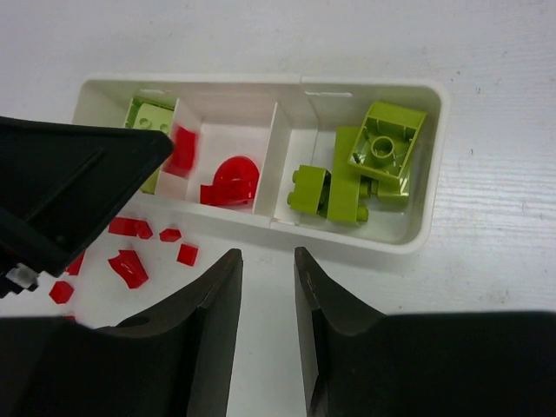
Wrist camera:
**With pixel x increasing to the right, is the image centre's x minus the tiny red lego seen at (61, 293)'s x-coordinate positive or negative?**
Positive.

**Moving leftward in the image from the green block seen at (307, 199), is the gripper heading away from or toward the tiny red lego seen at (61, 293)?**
Toward.

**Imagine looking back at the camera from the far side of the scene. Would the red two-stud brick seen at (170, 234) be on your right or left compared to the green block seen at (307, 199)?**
Right.

